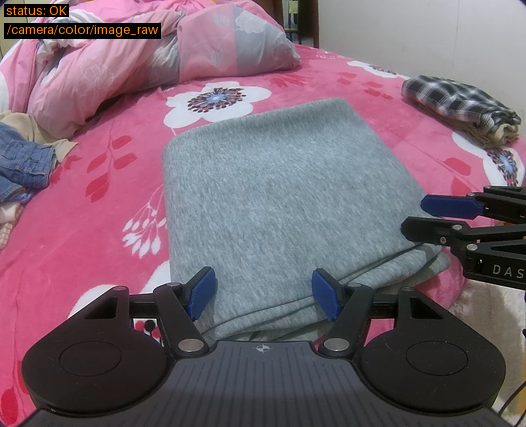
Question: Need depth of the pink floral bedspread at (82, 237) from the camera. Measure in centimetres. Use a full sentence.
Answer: The camera is separated from the pink floral bedspread at (82, 237) by 25.2 cm.

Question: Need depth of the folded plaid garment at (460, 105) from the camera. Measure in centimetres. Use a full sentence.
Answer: From the lens, the folded plaid garment at (460, 105) is about 32.4 cm away.

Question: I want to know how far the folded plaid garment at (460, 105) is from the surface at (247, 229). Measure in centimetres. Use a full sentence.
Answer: From the folded plaid garment at (460, 105) to the surface at (247, 229) it is 47.2 cm.

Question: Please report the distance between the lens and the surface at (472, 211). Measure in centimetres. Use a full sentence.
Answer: In this image, the depth of the surface at (472, 211) is roughly 14.7 cm.

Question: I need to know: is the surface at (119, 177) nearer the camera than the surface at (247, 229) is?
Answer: No

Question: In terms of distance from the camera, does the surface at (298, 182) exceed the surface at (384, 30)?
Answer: No

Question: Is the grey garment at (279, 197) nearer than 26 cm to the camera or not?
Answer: Yes

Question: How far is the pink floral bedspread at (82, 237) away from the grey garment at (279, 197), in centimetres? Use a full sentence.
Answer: The Euclidean distance from the pink floral bedspread at (82, 237) to the grey garment at (279, 197) measures 25.2 cm.

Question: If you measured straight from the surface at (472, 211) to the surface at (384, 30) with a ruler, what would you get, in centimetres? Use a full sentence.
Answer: Going straight from the surface at (472, 211) to the surface at (384, 30) covers 166.6 cm.

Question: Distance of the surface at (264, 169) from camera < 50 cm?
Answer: Yes

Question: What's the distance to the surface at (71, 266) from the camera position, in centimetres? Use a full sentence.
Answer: The surface at (71, 266) lies at roughly 22.0 cm from the camera.

